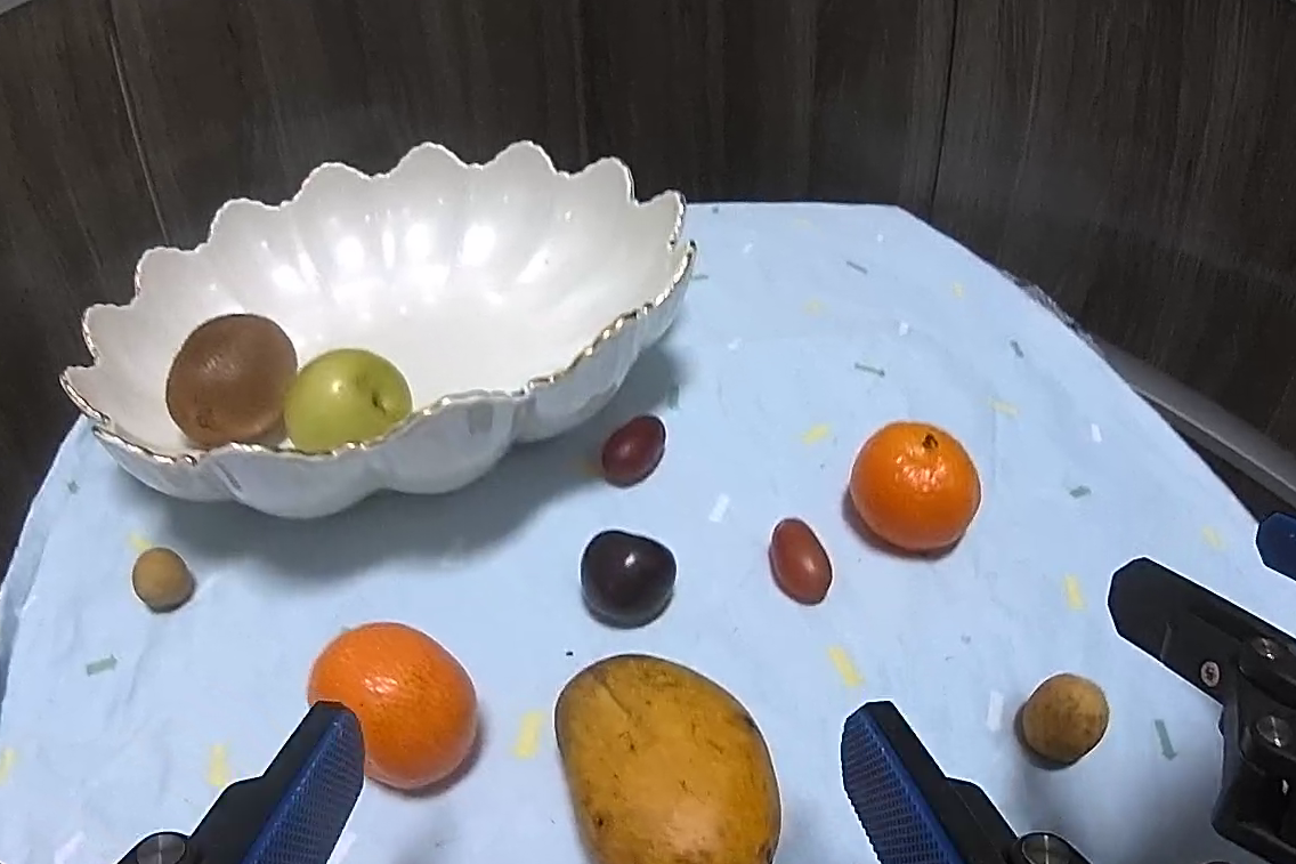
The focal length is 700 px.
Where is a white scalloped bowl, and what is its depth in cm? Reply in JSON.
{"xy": [511, 283], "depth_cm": 36.6}
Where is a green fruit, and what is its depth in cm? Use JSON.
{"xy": [347, 397], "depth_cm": 23.1}
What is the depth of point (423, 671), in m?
0.164
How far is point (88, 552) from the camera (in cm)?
24.0
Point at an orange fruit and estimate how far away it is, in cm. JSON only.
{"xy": [411, 695], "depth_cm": 16.0}
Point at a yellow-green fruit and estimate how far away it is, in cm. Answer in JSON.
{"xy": [670, 778], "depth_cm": 14.5}
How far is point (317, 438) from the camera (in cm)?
22.8
